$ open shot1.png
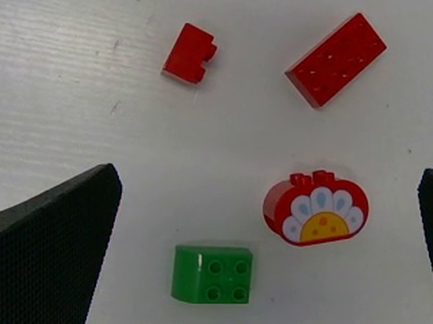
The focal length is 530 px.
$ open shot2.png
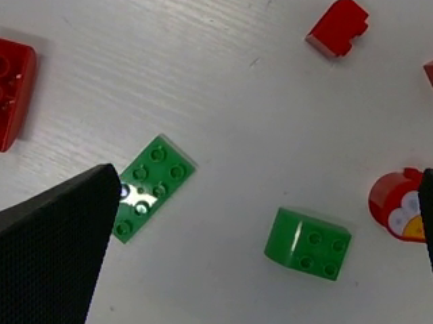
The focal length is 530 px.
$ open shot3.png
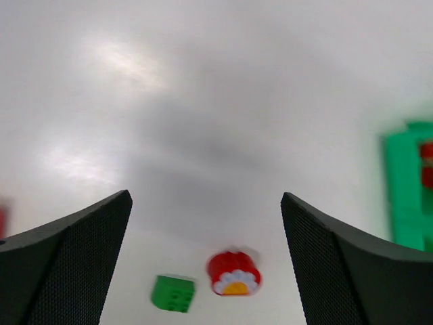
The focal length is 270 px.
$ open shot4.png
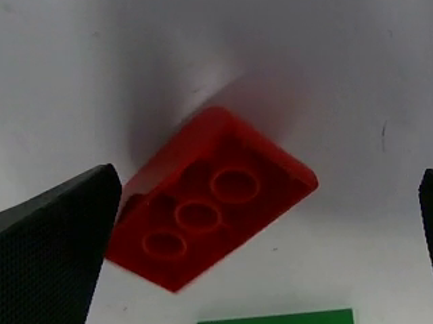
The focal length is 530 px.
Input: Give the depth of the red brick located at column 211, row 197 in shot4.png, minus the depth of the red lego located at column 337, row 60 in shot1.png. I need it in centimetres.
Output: -21.4
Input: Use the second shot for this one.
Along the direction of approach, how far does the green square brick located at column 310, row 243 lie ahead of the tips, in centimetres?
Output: 6.5
